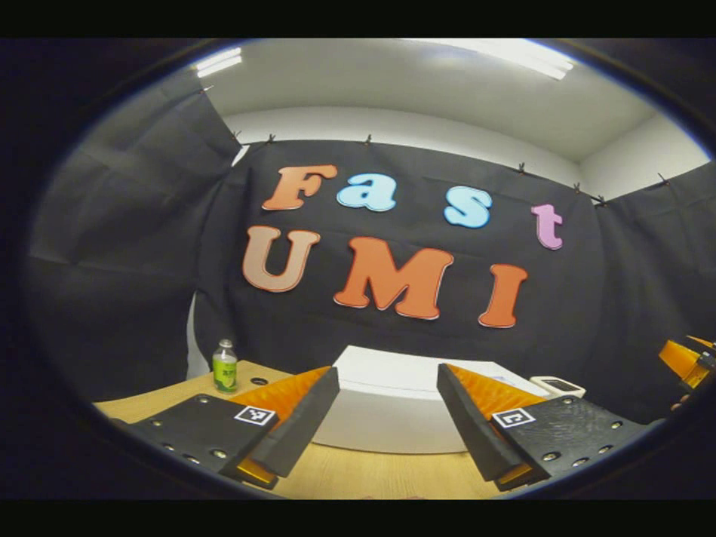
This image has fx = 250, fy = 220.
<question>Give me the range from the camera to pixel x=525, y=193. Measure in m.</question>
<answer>0.780 meters</answer>
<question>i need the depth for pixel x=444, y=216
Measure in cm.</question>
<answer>79.9 centimeters</answer>
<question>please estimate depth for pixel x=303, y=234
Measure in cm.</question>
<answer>85.6 centimeters</answer>
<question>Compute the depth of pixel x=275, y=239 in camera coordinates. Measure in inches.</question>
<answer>34.7 inches</answer>
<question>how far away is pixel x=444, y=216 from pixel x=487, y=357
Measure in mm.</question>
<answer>571 millimeters</answer>
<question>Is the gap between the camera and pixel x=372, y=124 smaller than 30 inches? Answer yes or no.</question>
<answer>no</answer>
